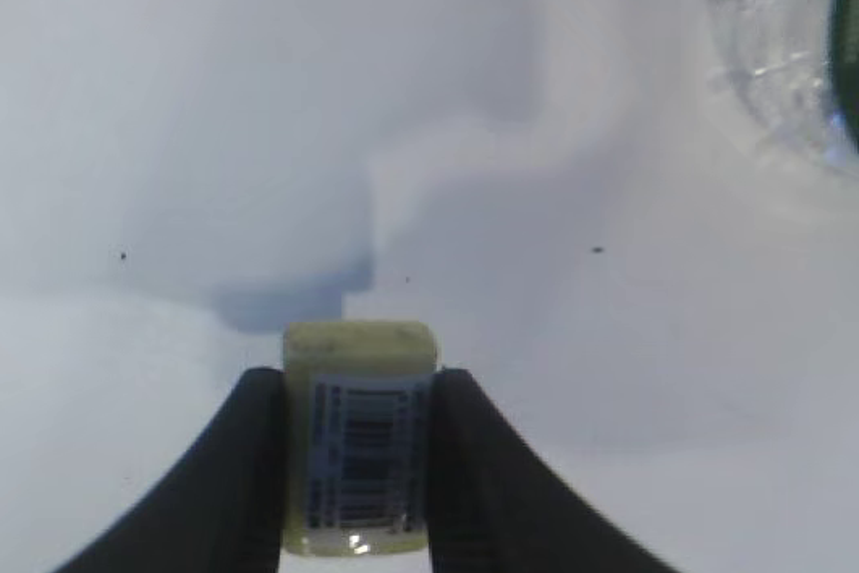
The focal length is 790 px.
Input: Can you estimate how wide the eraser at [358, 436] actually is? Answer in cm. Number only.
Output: 1.9
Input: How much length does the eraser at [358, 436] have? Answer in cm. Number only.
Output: 3.3
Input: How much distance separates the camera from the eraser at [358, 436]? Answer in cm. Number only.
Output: 10.8
